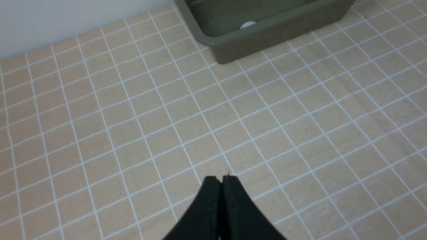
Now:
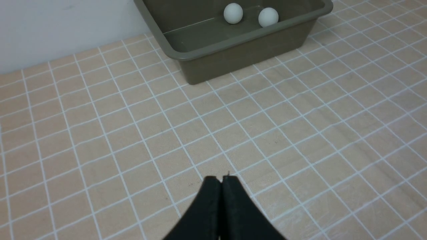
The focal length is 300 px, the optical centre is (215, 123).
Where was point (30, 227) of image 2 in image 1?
[72, 207]
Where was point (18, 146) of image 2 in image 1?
[56, 126]
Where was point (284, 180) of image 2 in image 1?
[313, 171]
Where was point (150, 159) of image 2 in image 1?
[180, 144]
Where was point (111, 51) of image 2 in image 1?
[139, 24]
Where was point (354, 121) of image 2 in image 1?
[392, 108]
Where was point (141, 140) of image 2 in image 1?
[171, 124]
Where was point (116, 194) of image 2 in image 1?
[149, 179]
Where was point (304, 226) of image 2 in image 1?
[330, 219]
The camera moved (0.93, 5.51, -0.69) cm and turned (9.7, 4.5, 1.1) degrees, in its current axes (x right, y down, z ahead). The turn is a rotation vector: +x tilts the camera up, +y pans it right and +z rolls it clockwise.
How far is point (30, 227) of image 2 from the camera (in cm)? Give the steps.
Same point in image 1: (72, 207)
Lens distortion: small
Without the rotation = (72, 207) rotated by (-9.7, -4.5, -1.1) degrees = (33, 274)
Shift in y = 274 - 227 = 47 px
Pixels from centre = 274 - 123 = 151 px
Depth = (focal length · move down - pixels from centre · move ahead) / shift = (300 · 5.51 - 151 · (-0.69)) / 47 = (1653 - (-104.19)) / 47 = 1757.19 / 47 = 37.4 cm
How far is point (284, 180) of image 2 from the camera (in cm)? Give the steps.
Same point in image 1: (313, 171)
Lens distortion: small
Without the rotation = (313, 171) rotated by (-9.7, -4.5, -1.1) degrees = (292, 222)
Shift in y = 222 - 180 = 42 px
Pixels from centre = 222 - 123 = 99 px
Depth = (focal length · move down - pixels from centre · move ahead) / shift = (300 · 5.51 - 99 · (-0.69)) / 42 = (1653 - (-68.31)) / 42 = 1721.31 / 42 = 41.0 cm
